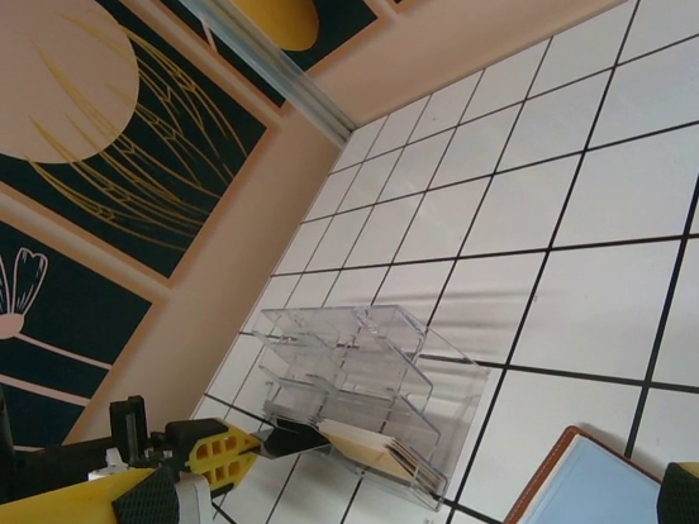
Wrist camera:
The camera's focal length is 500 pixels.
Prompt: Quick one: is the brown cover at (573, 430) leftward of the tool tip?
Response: no

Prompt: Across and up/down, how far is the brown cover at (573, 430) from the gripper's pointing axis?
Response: 95 millimetres right, 120 millimetres down

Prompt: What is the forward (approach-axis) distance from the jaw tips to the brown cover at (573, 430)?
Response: about 159 millimetres

